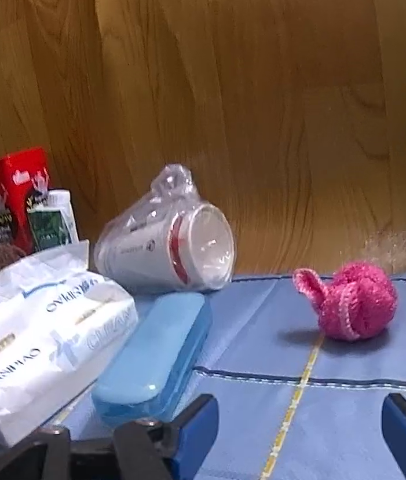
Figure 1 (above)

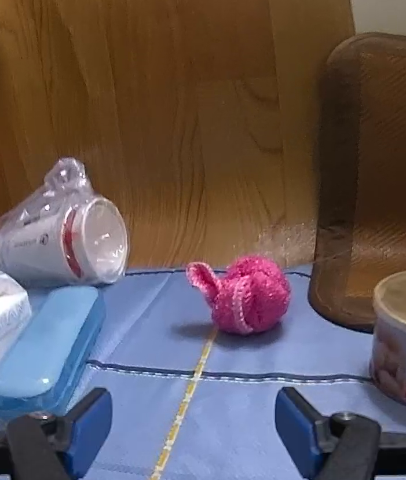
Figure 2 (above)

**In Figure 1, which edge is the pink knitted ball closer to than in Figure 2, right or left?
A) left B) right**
B)

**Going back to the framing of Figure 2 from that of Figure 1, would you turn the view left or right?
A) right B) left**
A)

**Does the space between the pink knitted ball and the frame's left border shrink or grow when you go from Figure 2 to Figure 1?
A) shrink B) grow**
B)

